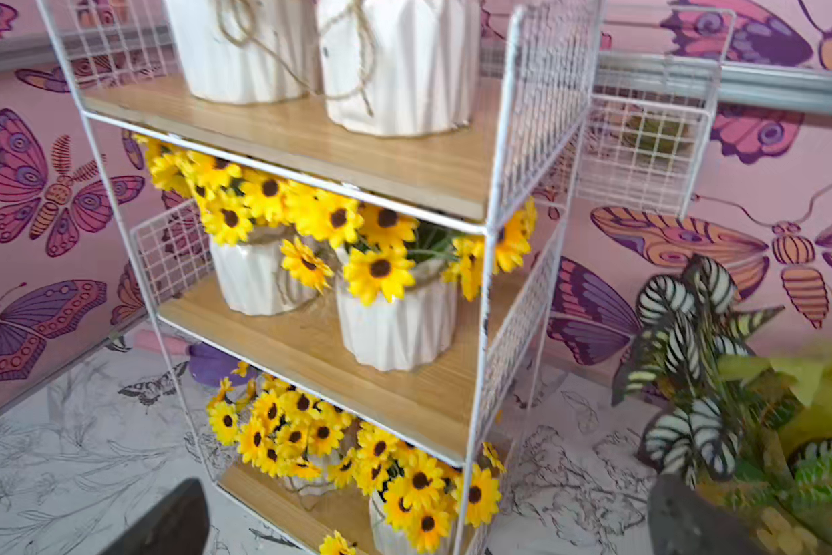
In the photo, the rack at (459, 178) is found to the right of the gripper.
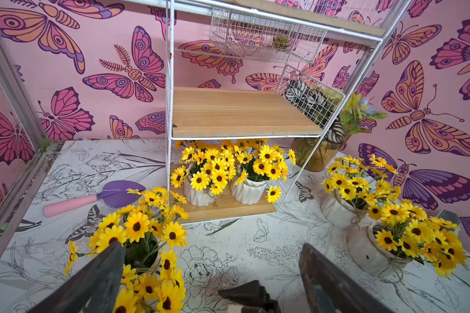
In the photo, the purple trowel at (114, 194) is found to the left of the gripper.
